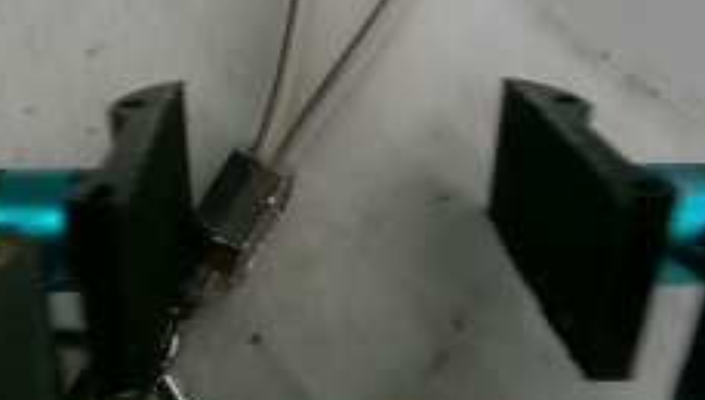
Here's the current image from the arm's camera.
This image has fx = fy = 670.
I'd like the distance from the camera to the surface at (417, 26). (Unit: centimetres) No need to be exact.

12 cm

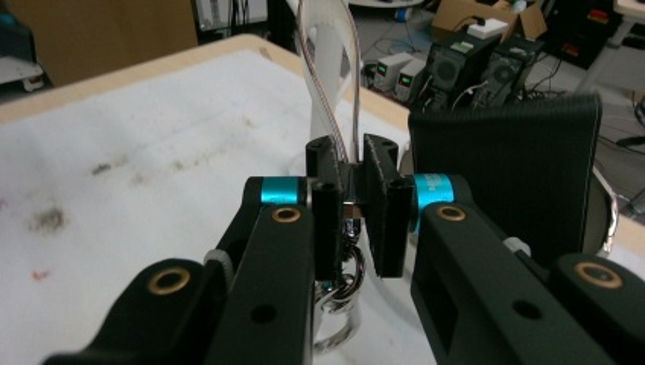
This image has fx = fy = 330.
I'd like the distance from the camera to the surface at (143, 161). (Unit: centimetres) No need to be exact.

33 cm

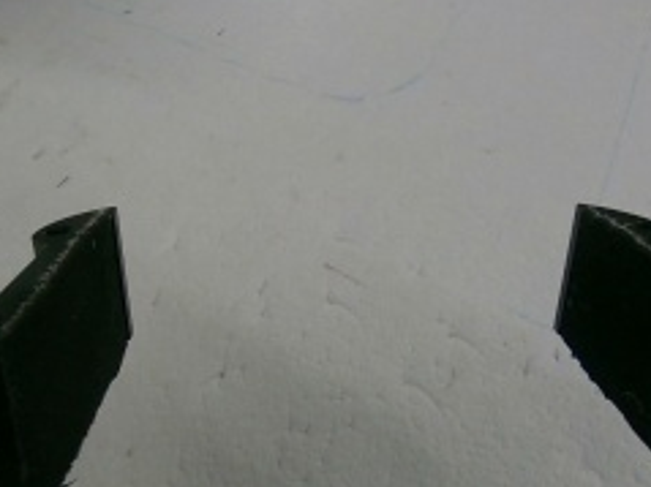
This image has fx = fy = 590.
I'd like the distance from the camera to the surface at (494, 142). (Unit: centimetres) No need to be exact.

20 cm

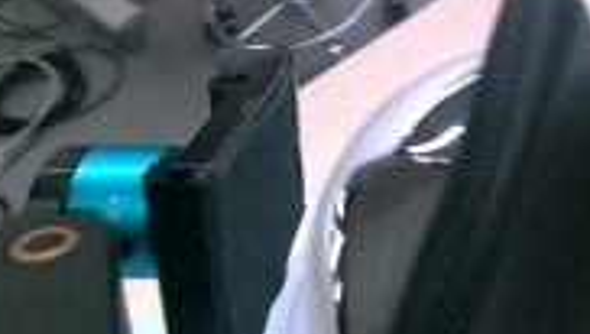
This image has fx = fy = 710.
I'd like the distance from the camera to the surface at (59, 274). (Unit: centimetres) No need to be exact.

7 cm

